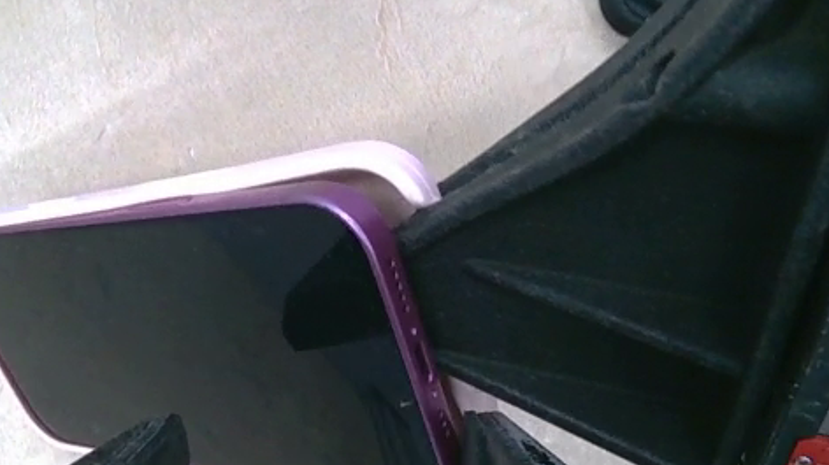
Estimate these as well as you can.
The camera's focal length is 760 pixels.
### Tell the distance of the fingers tips to the purple phone seen at (211, 307).
Options: 67 millimeters | 33 millimeters
33 millimeters

